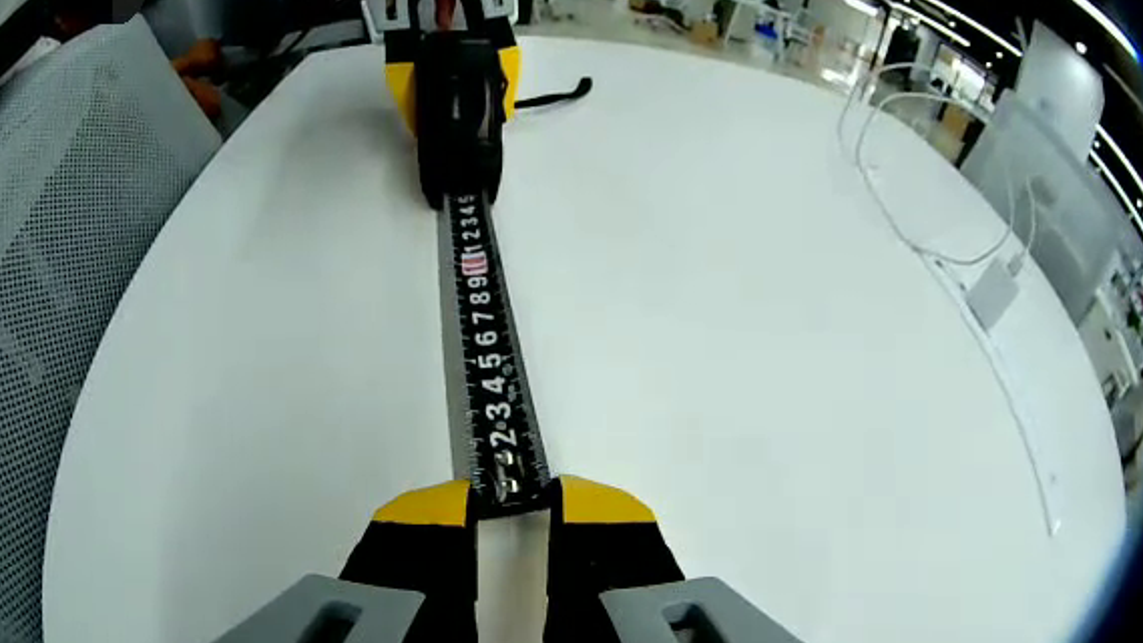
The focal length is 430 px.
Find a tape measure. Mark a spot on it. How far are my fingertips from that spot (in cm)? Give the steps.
Where the fingertips would meet: at (528, 461), depth: about 12.5 cm
Tape measure: at (491, 398), depth: about 13.8 cm
Ahead = object depth - fingertip depth = 13.8 - 12.5 = 1.3 cm
Right of the fingertips: about -1.2 cm
Down from the fingertips: about -1.8 cm
Total distance = sqrt(ahead^2 + right^2 + down^2) = sqrt(1.3^2 + (-1.2)^2 + (-1.8)^2) = 2.5 cm
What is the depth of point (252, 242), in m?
0.207
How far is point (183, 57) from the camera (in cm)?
73.2
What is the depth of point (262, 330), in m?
0.164
